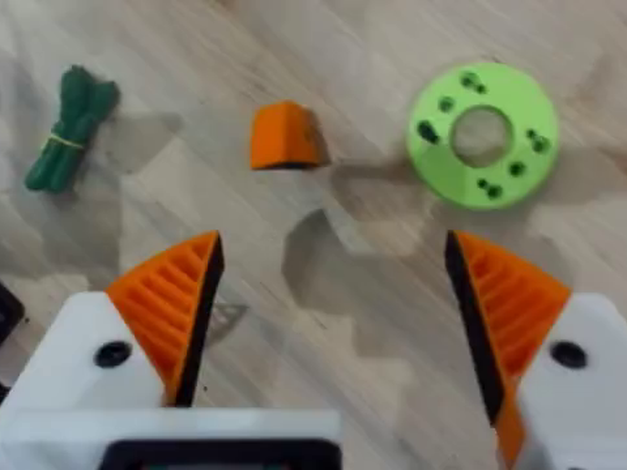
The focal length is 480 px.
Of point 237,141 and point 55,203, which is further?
point 55,203

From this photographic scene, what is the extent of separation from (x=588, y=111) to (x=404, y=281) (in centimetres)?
15.9

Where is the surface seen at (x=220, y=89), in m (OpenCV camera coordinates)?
(-0.066, -0.104, 0.341)

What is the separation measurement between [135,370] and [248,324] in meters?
0.242

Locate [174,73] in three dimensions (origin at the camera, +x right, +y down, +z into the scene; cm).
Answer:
(-10.0, -11.7, 34.6)

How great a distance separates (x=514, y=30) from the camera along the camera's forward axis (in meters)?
0.296

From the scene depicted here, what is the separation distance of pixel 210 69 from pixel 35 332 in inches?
10.14

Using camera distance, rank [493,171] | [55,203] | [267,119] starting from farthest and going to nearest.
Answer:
[55,203], [493,171], [267,119]

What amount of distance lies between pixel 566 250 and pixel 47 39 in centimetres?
40.2

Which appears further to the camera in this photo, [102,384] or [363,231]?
[363,231]

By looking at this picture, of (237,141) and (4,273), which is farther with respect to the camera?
(4,273)

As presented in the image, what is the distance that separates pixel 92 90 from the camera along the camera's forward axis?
1.133 ft

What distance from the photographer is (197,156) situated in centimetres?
35.0

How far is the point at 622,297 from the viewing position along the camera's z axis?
301 millimetres

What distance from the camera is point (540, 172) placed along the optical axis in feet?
0.933

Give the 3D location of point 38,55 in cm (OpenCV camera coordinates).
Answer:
(-20.9, -13.7, 36.8)

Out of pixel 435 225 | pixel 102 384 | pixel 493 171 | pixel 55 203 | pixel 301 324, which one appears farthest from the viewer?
pixel 55 203

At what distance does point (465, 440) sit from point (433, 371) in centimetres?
5.4

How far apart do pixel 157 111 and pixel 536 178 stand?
0.265 metres

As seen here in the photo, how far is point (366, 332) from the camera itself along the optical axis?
339mm

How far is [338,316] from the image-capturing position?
0.342 meters

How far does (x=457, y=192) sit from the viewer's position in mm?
295

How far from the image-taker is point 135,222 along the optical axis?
367 millimetres
